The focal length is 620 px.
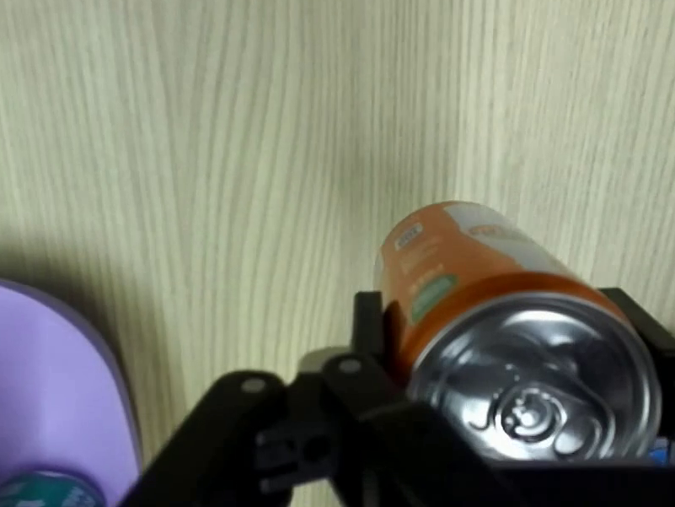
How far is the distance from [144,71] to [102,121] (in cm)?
3.0

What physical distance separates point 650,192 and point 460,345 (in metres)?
0.198

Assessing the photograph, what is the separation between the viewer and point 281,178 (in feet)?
0.926

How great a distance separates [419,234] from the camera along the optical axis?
6.81 inches

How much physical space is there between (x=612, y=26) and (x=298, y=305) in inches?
7.29

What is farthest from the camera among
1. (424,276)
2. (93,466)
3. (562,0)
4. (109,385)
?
(93,466)

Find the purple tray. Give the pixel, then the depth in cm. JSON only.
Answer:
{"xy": [13, 319], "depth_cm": 30.5}

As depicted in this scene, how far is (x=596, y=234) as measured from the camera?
11.10 inches

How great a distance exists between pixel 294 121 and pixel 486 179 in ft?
0.293

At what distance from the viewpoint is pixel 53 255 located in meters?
0.297

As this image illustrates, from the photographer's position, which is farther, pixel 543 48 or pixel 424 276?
pixel 543 48

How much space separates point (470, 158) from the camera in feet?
0.897

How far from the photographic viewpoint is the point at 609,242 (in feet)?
0.928

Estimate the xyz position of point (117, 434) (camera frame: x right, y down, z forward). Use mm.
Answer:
(-111, 92, 319)

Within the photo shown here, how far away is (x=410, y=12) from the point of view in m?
0.256

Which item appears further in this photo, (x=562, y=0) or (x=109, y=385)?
(x=109, y=385)

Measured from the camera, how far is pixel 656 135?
267 mm

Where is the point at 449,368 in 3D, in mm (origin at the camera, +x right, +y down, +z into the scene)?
(23, 23, 124)
